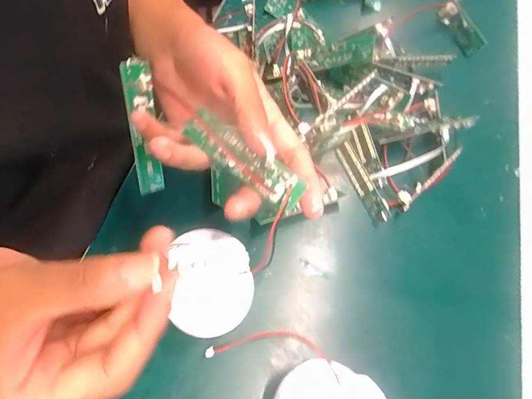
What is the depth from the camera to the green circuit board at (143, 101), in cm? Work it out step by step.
Edges: (133, 57), (154, 193)
Actual span parallel to the image plane: about 8.7 cm
Apparent span = sqrt((154 - 133)^2 + (193 - 57)^2) = 138 px
Focal length: about 360 px
Distance from the camera = focal length * actual span / apparent span = 360 * 8.7 / 138 = 22.7 cm
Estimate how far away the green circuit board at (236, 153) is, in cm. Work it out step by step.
Edges: (190, 121), (296, 204)
Actual span parallel to the image plane: about 8.1 cm
Apparent span = sqrt((296 - 190)^2 + (204 - 121)^2) = 135 px
Distance from the camera = focal length * actual span / apparent span = 360 * 8.1 / 135 = 21.6 cm
